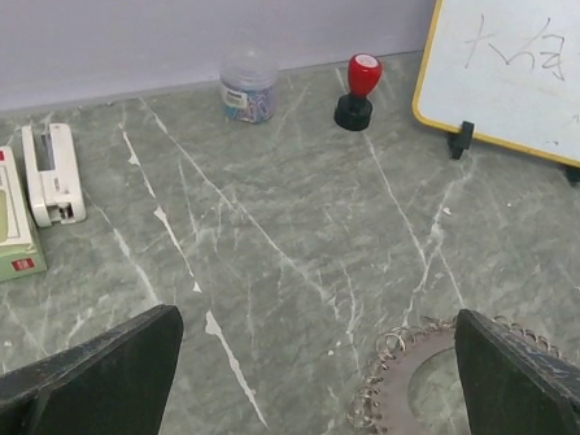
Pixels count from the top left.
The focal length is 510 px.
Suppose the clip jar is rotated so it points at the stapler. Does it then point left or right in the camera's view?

left

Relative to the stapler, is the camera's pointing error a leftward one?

no

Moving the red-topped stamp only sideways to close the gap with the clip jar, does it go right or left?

left

